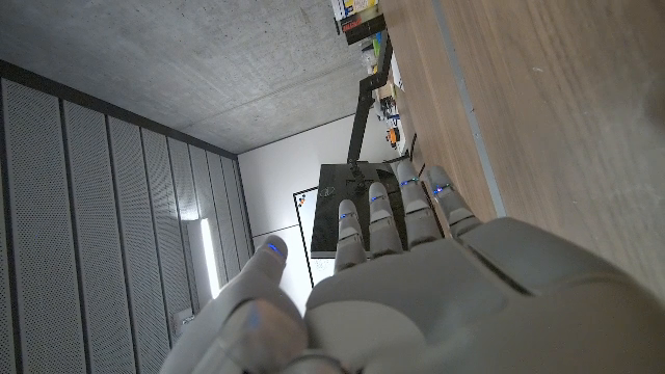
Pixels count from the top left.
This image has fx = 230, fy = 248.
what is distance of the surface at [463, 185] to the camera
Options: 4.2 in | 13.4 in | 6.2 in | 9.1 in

13.4 in

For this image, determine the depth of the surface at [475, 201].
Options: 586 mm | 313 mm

313 mm

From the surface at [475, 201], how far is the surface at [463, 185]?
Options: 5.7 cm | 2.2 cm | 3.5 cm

3.5 cm

